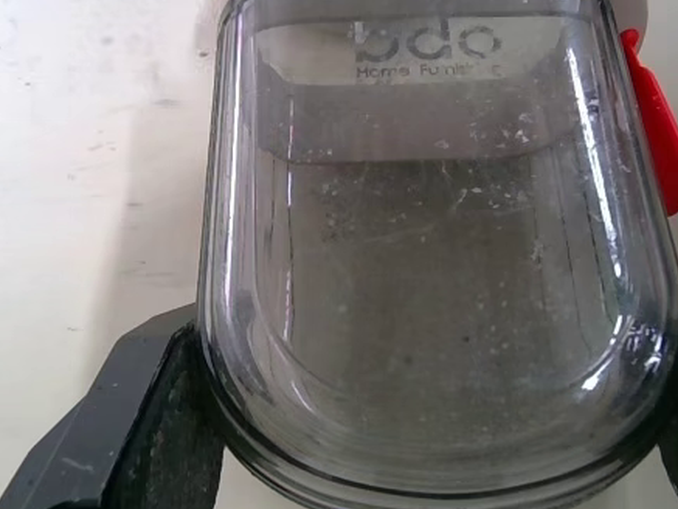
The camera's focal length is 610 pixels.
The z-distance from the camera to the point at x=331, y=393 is 7.7 centimetres.
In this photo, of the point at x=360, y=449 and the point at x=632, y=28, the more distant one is the point at x=632, y=28.
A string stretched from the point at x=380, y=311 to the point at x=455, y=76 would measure 3.9 centimetres.
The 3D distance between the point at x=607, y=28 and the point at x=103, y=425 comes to 9.2 centimetres.
